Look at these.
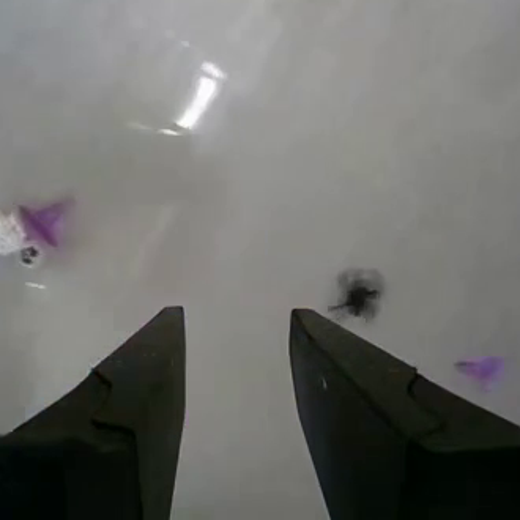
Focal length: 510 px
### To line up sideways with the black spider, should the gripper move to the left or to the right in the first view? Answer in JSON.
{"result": "right"}

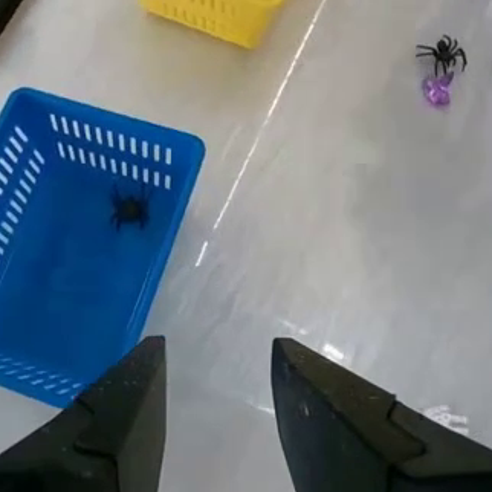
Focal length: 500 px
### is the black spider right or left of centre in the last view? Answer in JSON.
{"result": "right"}

